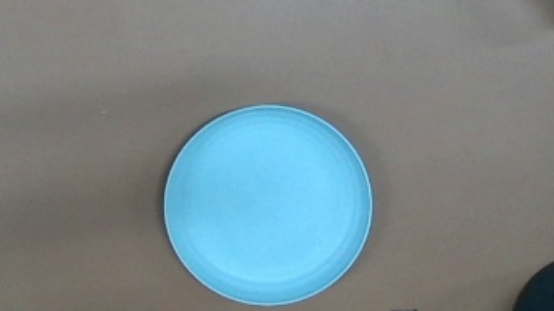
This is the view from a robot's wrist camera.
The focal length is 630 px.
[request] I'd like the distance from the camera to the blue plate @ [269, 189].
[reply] Close to 61.3 cm.
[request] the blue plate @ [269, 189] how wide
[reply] roughly 19.8 cm
